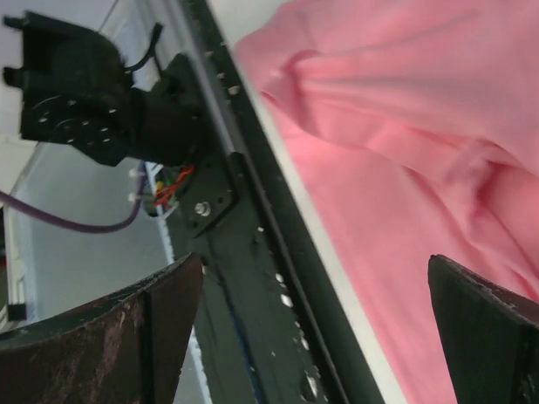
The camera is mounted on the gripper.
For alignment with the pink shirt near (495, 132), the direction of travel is right.
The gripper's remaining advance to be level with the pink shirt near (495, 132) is 8.7 cm.
